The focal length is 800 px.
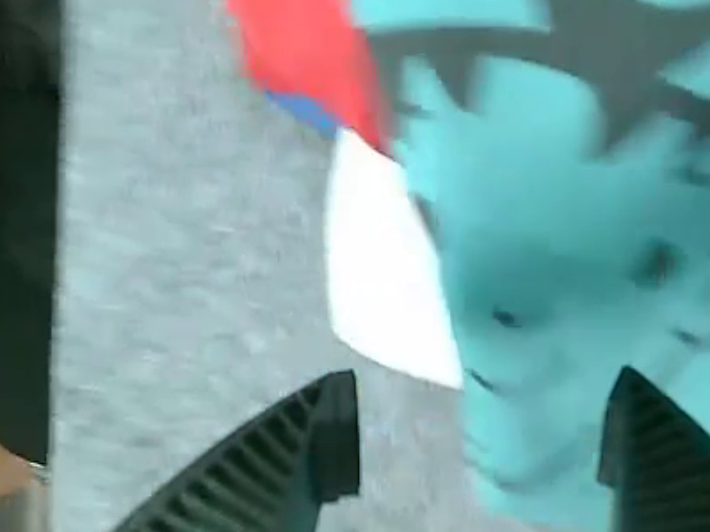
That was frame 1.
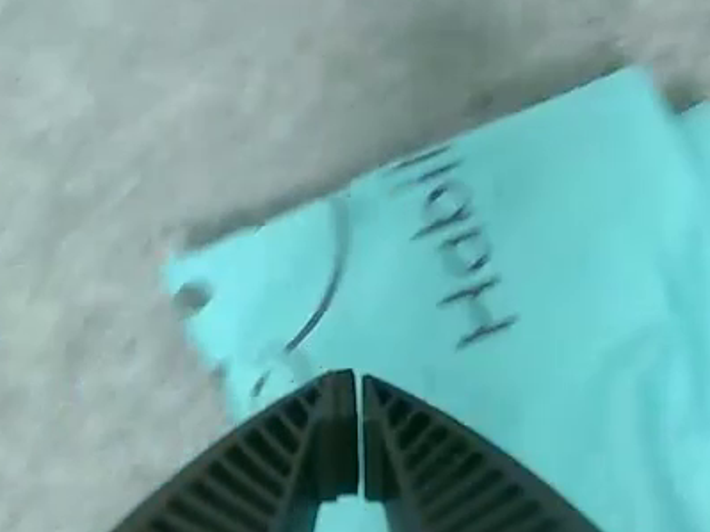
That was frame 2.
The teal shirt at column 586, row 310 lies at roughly 24.1 centimetres from the camera.
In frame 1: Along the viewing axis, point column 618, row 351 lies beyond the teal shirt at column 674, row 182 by 2.4 centimetres.
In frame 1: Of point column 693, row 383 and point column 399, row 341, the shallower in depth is point column 693, row 383.
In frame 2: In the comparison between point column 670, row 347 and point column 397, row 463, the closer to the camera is point column 397, row 463.
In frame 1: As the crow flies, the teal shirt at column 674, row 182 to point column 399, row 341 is 12.9 centimetres.
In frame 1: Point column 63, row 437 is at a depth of 38.0 centimetres.
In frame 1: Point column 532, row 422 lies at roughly 15.0 centimetres from the camera.
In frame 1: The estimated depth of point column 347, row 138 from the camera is 22.0 centimetres.
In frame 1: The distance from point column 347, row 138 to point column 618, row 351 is 10.2 centimetres.
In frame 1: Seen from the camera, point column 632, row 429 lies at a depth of 11.0 centimetres.
